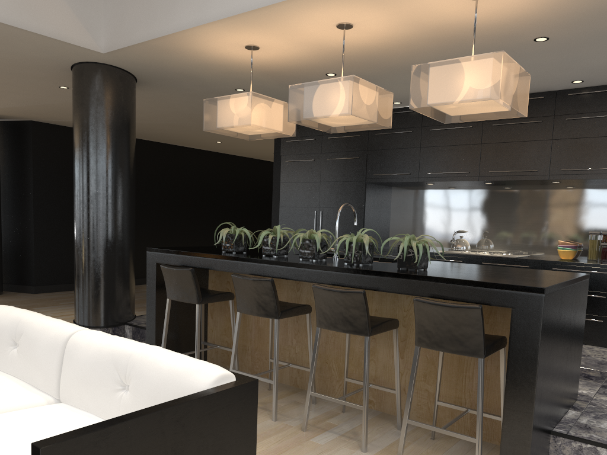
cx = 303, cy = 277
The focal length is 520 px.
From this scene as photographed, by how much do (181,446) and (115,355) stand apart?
66 cm

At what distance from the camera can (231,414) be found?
1853 mm

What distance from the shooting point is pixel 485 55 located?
288 cm

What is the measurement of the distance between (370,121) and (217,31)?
1390 millimetres

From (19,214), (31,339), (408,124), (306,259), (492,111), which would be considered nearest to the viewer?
(31,339)

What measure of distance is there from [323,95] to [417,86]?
692 millimetres

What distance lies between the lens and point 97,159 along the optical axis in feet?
16.4

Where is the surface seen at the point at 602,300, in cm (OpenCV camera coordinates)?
(290, 22, 508)

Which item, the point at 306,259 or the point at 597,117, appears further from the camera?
the point at 597,117

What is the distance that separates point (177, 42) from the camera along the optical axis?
13.9 feet

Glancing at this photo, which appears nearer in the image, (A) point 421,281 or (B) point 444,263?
(A) point 421,281

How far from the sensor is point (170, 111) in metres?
7.03

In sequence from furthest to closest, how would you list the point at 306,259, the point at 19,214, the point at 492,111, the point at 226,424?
the point at 19,214 → the point at 306,259 → the point at 492,111 → the point at 226,424

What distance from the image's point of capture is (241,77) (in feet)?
17.2

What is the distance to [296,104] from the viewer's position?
146 inches

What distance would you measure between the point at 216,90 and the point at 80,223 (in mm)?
2083

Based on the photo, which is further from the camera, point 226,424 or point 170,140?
point 170,140

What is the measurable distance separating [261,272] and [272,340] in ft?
3.06

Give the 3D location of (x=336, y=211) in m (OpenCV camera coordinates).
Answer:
(0.44, -0.87, 6.90)

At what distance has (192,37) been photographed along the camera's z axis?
4.11 metres

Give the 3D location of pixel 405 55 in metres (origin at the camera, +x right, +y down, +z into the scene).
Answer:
(0.85, -1.84, 4.34)

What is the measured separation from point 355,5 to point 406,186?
3833mm

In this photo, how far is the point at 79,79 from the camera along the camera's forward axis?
194 inches
